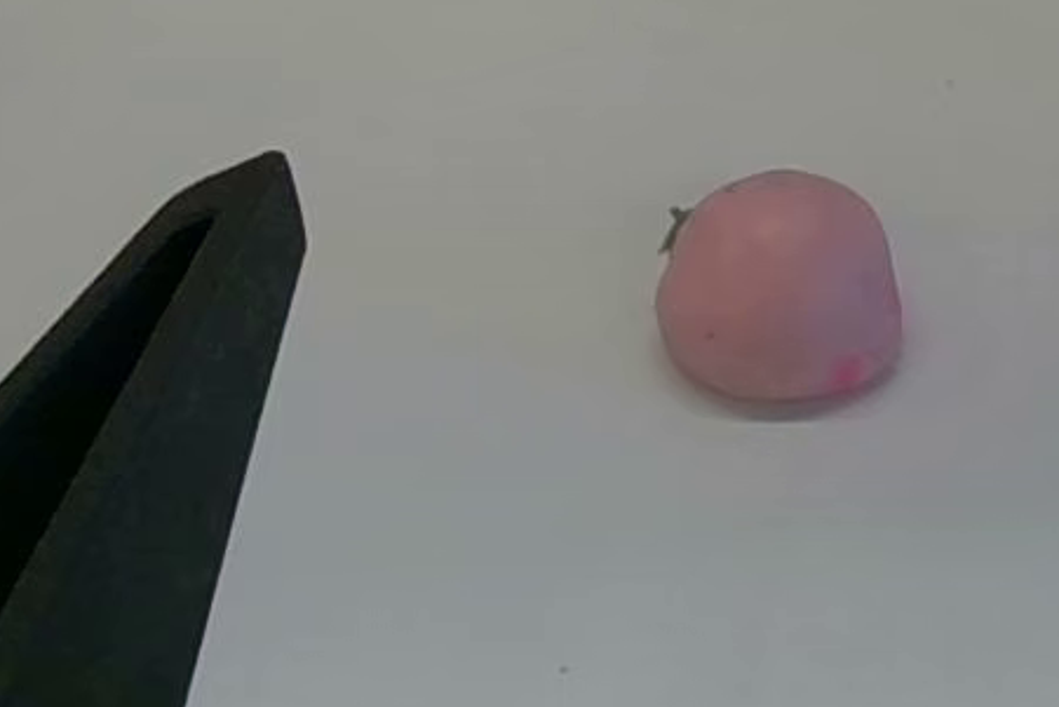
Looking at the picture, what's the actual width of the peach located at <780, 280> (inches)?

2.2 in

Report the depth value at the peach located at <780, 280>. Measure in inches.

13.4 in

